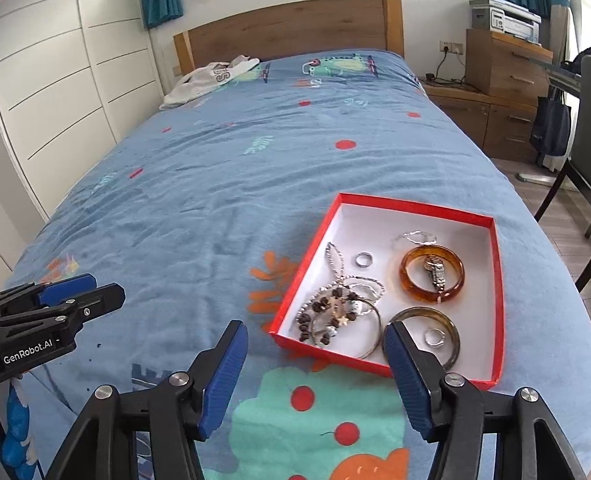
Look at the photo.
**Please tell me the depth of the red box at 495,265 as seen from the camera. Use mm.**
233

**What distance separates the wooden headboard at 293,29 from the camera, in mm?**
1388

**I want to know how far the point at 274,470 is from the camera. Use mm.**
167

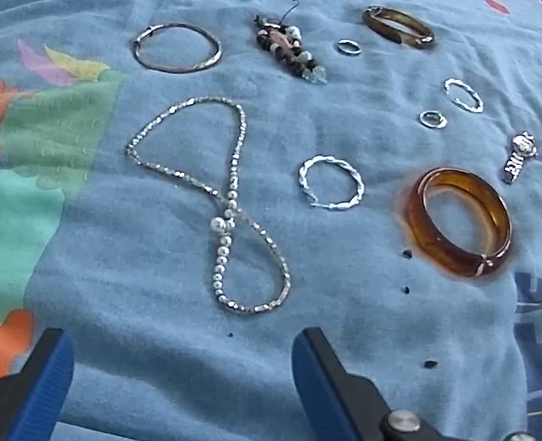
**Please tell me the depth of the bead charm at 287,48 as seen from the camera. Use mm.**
331

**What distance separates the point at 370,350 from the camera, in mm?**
196

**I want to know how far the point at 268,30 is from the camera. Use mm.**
347

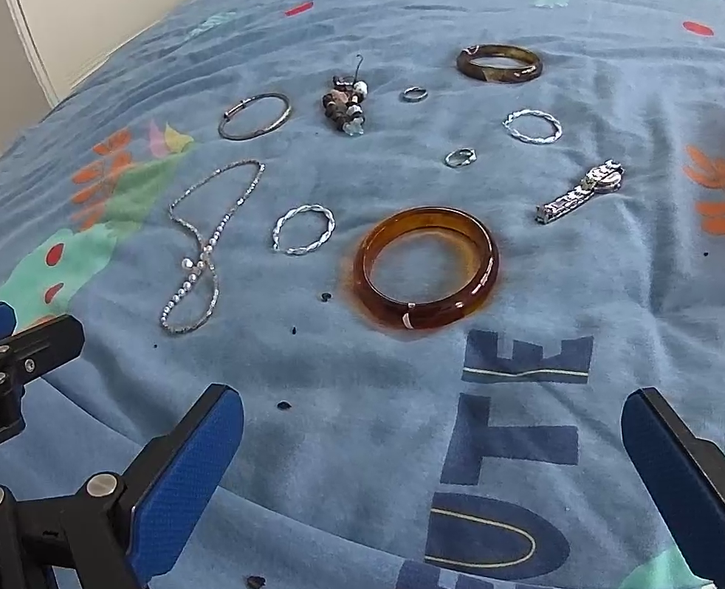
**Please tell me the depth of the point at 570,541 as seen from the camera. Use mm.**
151

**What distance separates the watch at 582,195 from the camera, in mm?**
242

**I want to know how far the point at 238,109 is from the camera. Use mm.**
397

